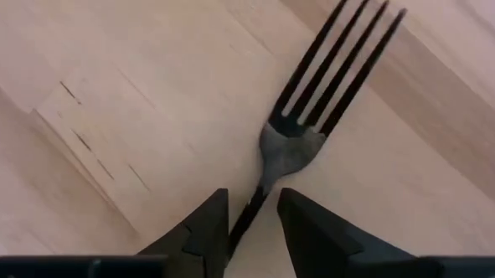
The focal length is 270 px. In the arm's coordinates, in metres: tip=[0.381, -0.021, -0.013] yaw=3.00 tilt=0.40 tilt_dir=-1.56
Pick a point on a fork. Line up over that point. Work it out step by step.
Fork: pixel (291, 141)
Spot straight below the gripper: (260, 198)
Error right in the image ≈ 0.011 m
Error up in the image ≈ 0.022 m
Image right, in the arm's axes = (cos(yaw), sin(yaw)) = (cos(3.00), sin(3.00)) = (-0.990, 0.141)
Image up, in the arm's axes = (-sin(yaw), cos(yaw)) = (-0.141, -0.990)
Move = error right × image right + error up × image up = 0.011 × (-0.990, 0.141) + 0.022 × (-0.141, -0.990) = (-0.014, -0.020) m
Goal = tip + move = (0.381, -0.021) + (-0.014, -0.020) = (0.367, -0.041) m
Distance to move = √((-0.014)² + (-0.020)²) = 0.024 m
Lined up before the move (within 0.02 m)? 0.024 ≥ 0.02, so no
